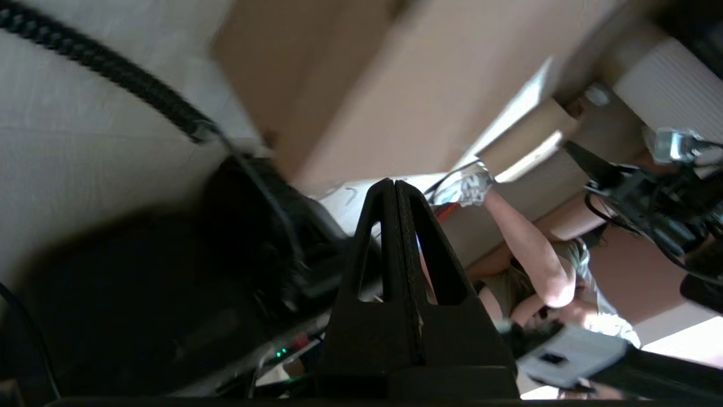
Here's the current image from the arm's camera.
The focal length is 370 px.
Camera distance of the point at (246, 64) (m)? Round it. 0.32 m
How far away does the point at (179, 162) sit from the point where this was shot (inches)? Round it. 18 in
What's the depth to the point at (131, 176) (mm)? 435 mm
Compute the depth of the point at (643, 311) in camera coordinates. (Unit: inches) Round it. 57 in
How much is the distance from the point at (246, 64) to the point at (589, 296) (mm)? 1270 mm
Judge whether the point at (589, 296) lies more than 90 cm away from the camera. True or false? true
